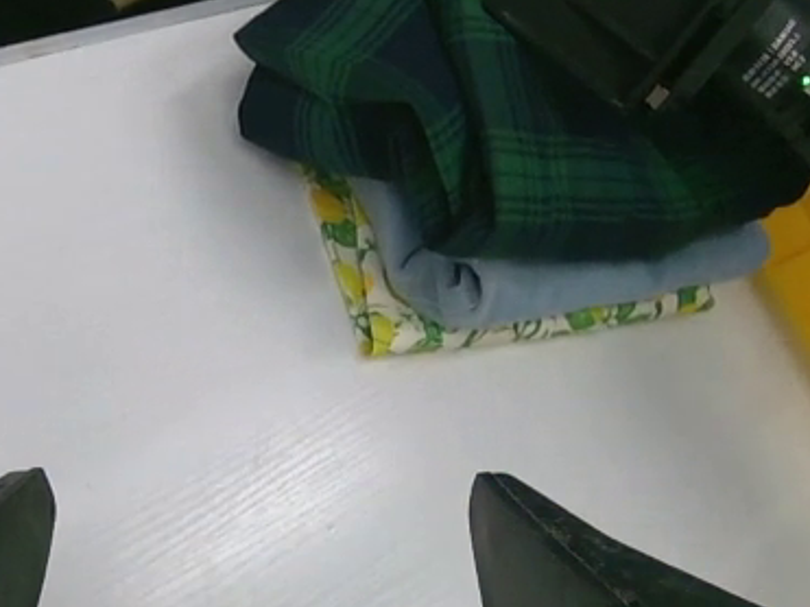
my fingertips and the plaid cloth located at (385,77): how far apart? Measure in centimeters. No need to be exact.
26 centimetres
